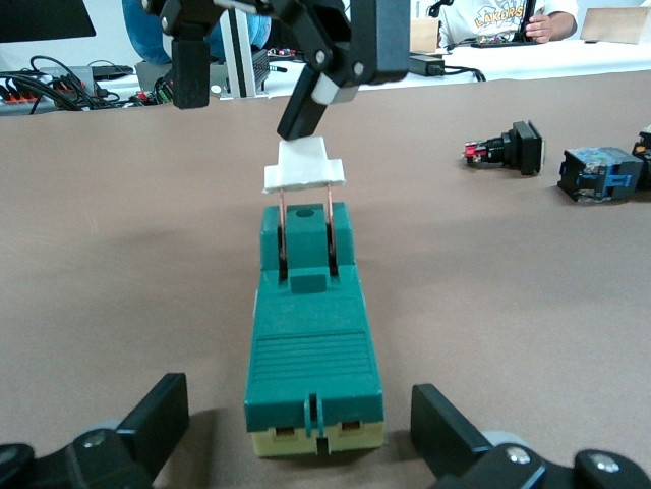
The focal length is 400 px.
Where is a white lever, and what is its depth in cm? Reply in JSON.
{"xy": [303, 166], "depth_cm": 19.9}
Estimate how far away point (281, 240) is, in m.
0.18
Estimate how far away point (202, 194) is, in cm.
32.9
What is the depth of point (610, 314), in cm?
18.5
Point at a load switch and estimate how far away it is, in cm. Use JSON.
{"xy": [310, 326], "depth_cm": 14.3}
